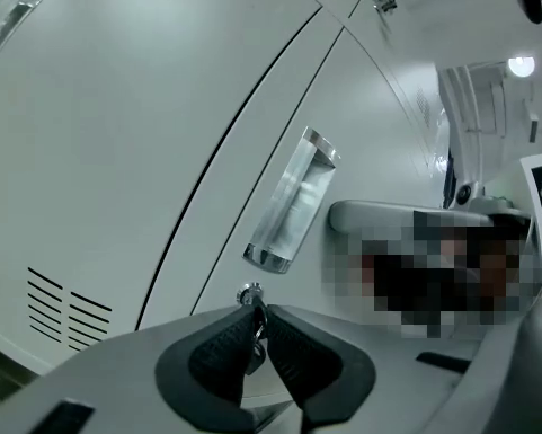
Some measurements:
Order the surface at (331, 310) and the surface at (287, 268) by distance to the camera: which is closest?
the surface at (287, 268)
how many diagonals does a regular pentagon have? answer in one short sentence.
a regular pentagon has five diagonals.
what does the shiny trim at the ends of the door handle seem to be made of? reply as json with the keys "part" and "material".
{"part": "handle end trim", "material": "shiny metal or chrome-look plastic"}
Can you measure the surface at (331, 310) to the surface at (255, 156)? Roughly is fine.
about 182 millimeters
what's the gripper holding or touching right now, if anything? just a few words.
a small silver key, it seems
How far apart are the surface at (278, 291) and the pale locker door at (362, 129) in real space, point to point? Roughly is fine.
about 172 millimeters
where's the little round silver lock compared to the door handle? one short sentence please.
the round silver lock is just below the handle, on the pale door.
